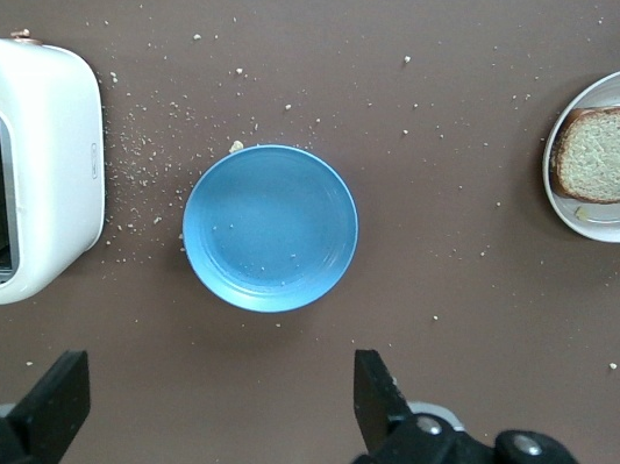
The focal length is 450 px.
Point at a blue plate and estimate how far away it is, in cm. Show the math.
Position in the image: (269, 219)
Edge pixels: (184, 229), (357, 229)
Span in the image = 357 - 184 = 173 px
Actual span ≈ 19.6 cm
Distance = focal length · actual span / span in the image = 450 · 19.6 / 173 = 51.0 cm
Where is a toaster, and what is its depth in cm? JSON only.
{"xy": [13, 104], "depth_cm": 34.1}
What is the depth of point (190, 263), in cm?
54.3
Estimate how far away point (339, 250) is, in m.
0.523
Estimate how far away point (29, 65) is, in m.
0.354
